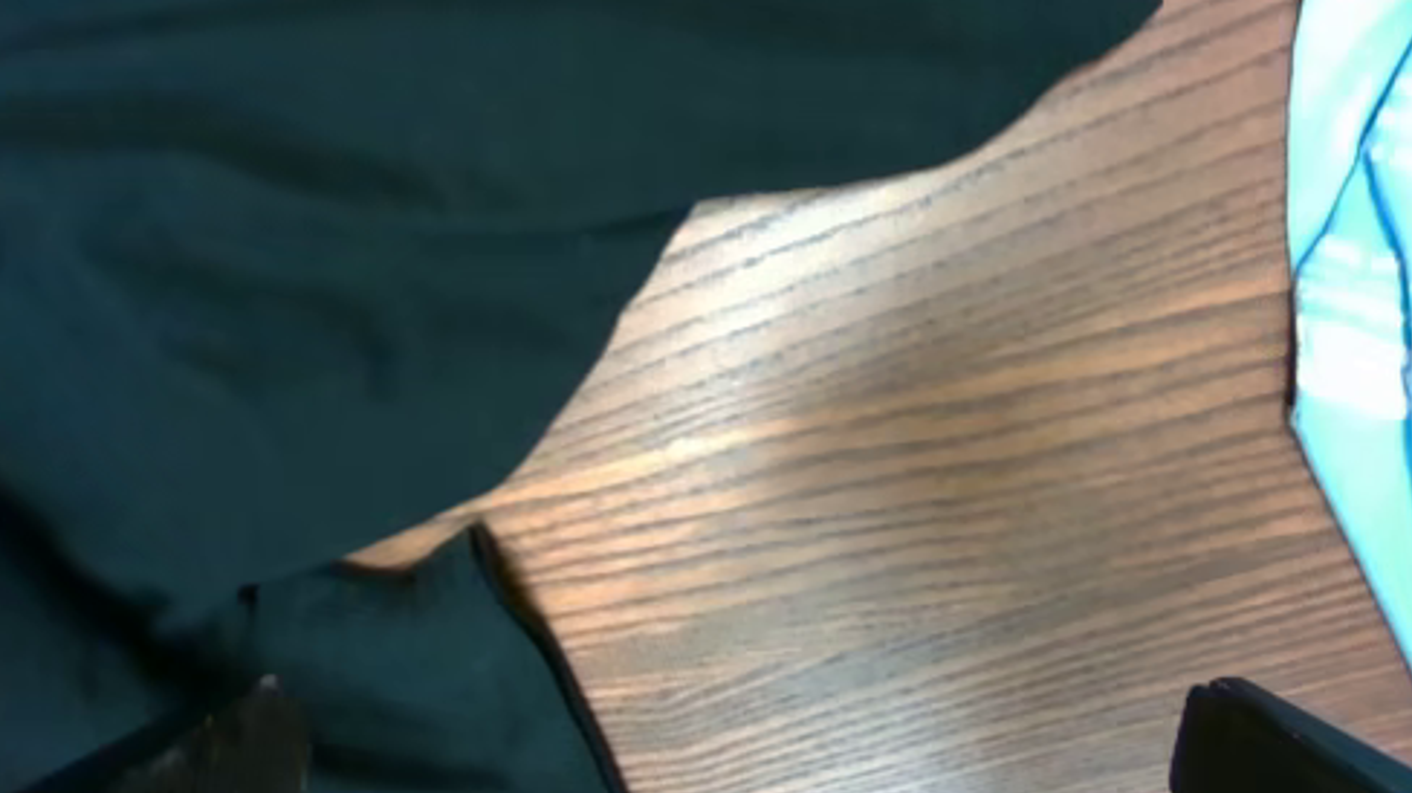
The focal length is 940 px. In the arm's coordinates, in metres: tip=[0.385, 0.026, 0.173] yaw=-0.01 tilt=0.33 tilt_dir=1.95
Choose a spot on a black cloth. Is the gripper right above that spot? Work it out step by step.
Black cloth: at (287, 125)
Where the gripper would land: (820, 427)
Offset right in the picture ≈ -0.165 m
Offset up in the picture ≈ 0.088 m
Picture right, in the arm's axes = (cos(yaw), sin(yaw)) = (cos(-0.01), sin(-0.01)) = (1.000, -0.010)
Picture up, in the arm's axes = (-sin(yaw), cos(yaw)) = (0.010, 1.000)
Move = offset right · picture right + offset up · picture up = -0.165 · (1.000, -0.010) + 0.088 · (0.010, 1.000) = (-0.164, 0.090) m
Target = tip + move = (0.385, 0.026) + (-0.164, 0.090) = (0.221, 0.116) m
Distance to move = √((-0.164)² + 0.090²) = 0.187 m
Lined up (within 0.02 m)? 0.187 ≥ 0.02, so no
